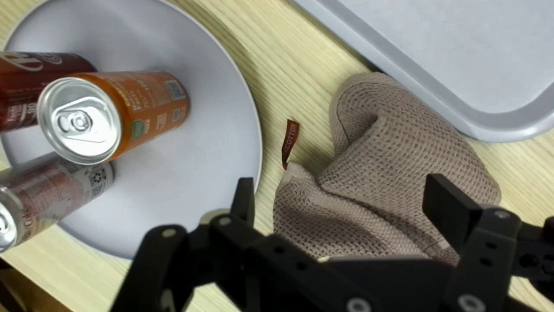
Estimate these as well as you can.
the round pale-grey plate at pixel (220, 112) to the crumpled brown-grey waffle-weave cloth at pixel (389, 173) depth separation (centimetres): 6
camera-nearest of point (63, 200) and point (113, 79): point (113, 79)
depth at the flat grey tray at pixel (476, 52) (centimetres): 24
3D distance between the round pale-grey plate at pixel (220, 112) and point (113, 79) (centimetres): 10
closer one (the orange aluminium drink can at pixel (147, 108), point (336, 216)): orange aluminium drink can at pixel (147, 108)
